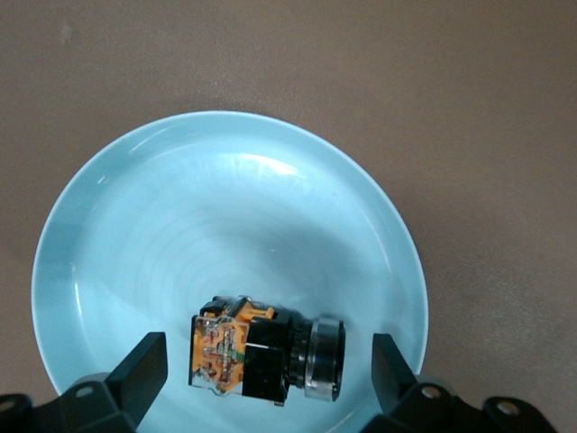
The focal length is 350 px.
Query: Assess if point (222,134) is at a larger distance from the camera than point (383,382).
Result: Yes
Query: Point (353,230) is how far from point (518,364)?
Result: 0.105m
Query: How far back from the lens is the blue plate at (226,207)?
Result: Its depth is about 0.167m.
Query: closer one? point (7,238) / point (537,117)
Result: It looks like point (537,117) is nearer.
Query: What is the distance between the camera and point (518,364)?
Result: That's 0.168m.
Query: What's the z-distance of point (353,230) from the camera?
Result: 0.161m.
Query: how far away is point (481,250) from the camera in this shot
Result: Its depth is about 0.164m.
Query: Give me the direct distance from the blue plate at (226,207) to point (481,250).
Result: ~0.122m
